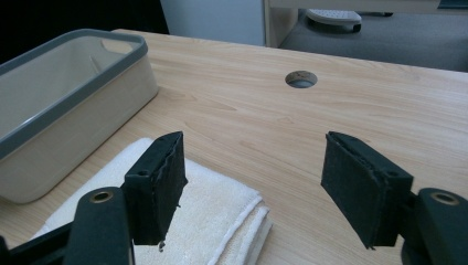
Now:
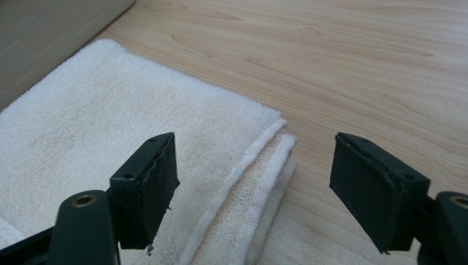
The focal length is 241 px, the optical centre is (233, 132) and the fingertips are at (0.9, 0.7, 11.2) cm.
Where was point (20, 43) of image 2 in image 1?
[80, 133]
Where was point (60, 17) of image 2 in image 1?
[107, 112]
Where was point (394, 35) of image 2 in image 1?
[345, 125]
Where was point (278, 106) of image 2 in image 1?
[262, 180]
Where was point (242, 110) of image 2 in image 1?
[234, 192]
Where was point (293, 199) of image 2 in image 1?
[270, 249]
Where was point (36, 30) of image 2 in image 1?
[91, 123]
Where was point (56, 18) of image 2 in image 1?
[105, 113]
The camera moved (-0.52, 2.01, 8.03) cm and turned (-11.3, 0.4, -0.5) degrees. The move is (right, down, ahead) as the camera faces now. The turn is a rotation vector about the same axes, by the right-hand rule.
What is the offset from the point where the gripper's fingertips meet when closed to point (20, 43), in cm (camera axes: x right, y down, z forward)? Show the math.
Match in image 1: (80, 133)
Lens distortion: small
Without the rotation = (80, 133) rotated by (11.3, -0.4, 0.5) degrees = (75, 83)
Disparity in x = 75 - 20 = 55 px
Pixels from centre = 75 - 233 = -158 px
Depth = (focal length * move right - pixels from centre * move ahead) / disparity = (241 * (-0.52) - (-158) * 8.03) / 55 = (-125.32 - (-1268.74)) / 55 = 1143.42 / 55 = 20.8 cm
Right of the camera: about -18.6 cm
Down from the camera: about -7.7 cm
From the fingertips = (right, down, depth) - fingertips = (-18.6, -7.7, 20.8) - (0.9, 0.7, 11.2) = (-19.5, -8.4, 9.6) cm
Would the fingertips close on that exact spot? no
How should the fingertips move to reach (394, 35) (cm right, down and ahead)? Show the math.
Match in image 1: (345, 125)
Lens distortion: small
Without the rotation = (345, 125) rotated by (11.3, -0.4, 0.5) degrees = (346, 78)
Disparity in x = 346 - 394 = -48 px
Pixels from centre = 346 - 233 = 113 px
Depth = (focal length * move right - pixels from centre * move ahead) / disparity = (241 * (-0.52) - 113 * 8.03) / (-48) = (-125.32 - 907.39) / (-48) = -1032.71 / (-48) = 21.5 cm
Right of the camera = (x - centre x) * depth / focal length = (394 - 233) * 21.5 / 241 = 14.4 cm
Down from the camera = (y - centre y) * depth / focal length = (35 - 132) * 21.5 / 241 = -8.7 cm
From the fingertips = (right, down, depth) - fingertips = (14.4, -8.7, 21.5) - (0.9, 0.7, 11.2) = (13.5, -9.4, 10.3) cm
Would the fingertips close on that exact spot? no
